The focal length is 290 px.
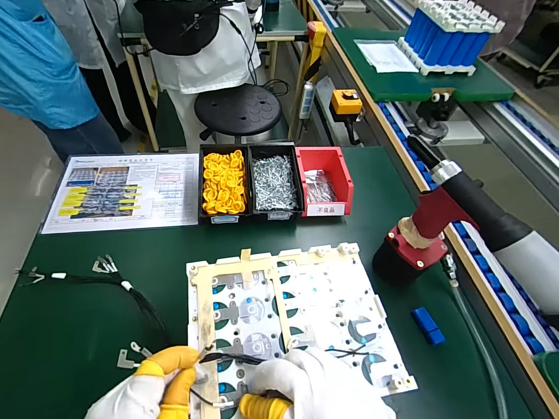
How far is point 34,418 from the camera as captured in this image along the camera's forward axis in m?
0.401

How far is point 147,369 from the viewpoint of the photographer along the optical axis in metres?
0.246

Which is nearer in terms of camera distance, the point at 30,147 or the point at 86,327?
the point at 86,327

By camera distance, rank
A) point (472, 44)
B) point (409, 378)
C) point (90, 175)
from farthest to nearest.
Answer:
point (472, 44)
point (90, 175)
point (409, 378)

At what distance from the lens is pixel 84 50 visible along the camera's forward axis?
121.1 cm

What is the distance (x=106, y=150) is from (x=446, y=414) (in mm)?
1323

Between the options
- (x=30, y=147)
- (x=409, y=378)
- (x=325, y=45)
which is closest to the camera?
(x=409, y=378)

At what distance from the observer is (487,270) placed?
0.582 meters

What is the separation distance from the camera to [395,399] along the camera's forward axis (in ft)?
1.506

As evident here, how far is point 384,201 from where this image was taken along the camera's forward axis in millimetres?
810

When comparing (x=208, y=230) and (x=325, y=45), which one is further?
(x=325, y=45)

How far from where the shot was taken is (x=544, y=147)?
0.815 meters

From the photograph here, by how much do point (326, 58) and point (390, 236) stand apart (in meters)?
0.948

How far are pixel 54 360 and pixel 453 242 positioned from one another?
0.721m

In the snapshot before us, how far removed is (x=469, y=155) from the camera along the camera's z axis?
3.639ft

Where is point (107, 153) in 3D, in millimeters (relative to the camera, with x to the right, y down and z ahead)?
(-733, -240, 1166)

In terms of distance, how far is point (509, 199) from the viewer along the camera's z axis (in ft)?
3.292

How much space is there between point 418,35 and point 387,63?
0.143 meters

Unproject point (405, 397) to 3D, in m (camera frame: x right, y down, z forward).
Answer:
(0.186, 0.279, 0.460)

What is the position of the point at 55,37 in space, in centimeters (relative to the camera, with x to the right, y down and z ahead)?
(-74.0, -56.7, 87.1)

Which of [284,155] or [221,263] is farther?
[284,155]

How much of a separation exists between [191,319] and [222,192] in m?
0.290

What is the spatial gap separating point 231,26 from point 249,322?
90.7 centimetres
